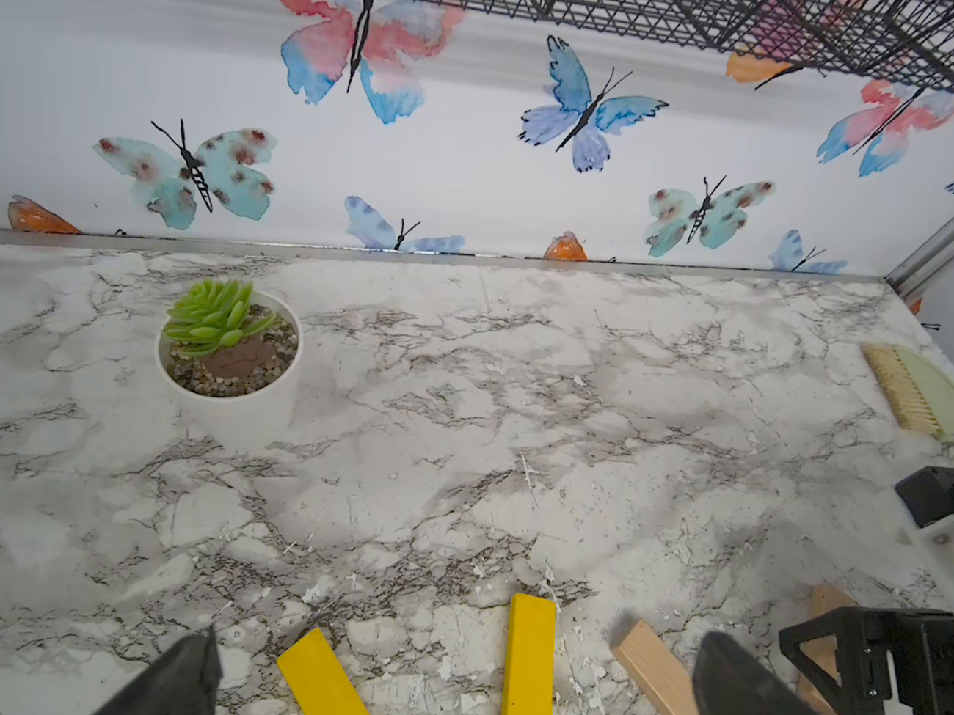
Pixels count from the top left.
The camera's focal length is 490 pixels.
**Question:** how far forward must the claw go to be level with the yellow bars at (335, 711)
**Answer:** 0.113 metres.

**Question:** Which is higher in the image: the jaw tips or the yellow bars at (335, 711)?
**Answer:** The jaw tips.

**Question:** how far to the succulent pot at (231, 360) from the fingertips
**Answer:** 0.275 metres.

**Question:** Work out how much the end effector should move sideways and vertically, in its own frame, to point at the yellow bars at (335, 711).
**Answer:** 0.065 metres to the left, 0.210 metres down.

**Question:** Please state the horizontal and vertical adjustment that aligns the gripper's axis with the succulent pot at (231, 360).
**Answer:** 0.141 metres to the left, 0.051 metres down.

